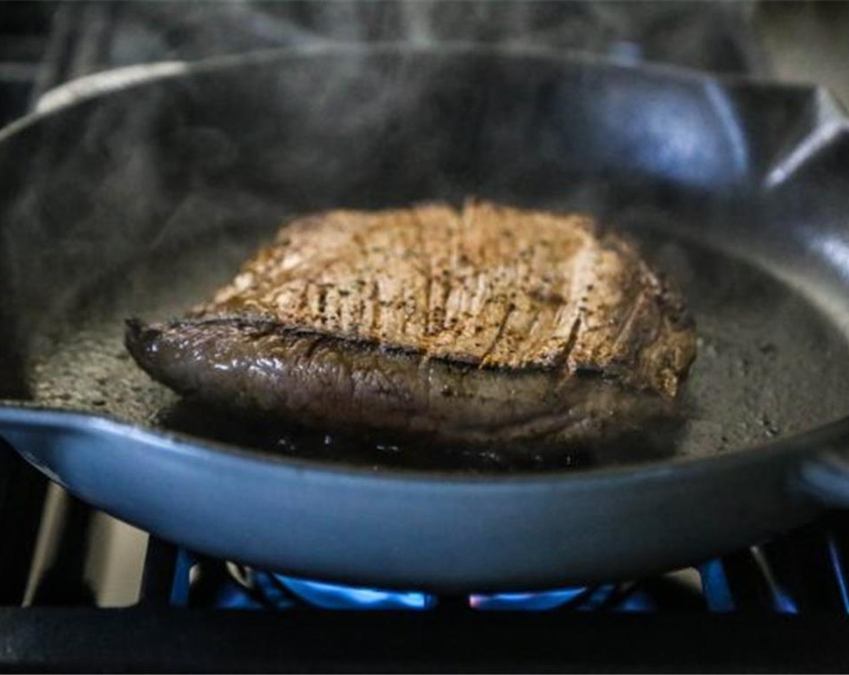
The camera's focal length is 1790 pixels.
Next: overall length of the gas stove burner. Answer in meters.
0.16 m

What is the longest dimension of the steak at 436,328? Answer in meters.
0.19 m

